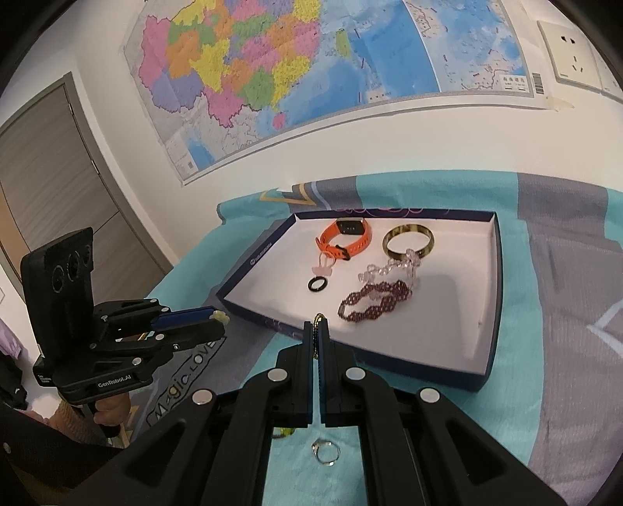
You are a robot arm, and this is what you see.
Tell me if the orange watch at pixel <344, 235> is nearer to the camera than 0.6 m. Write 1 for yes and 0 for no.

1

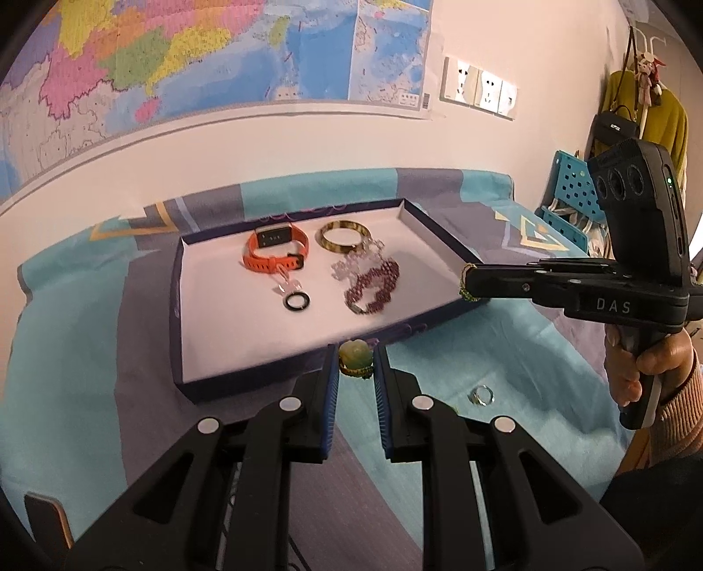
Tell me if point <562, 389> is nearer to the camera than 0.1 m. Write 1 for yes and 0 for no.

0

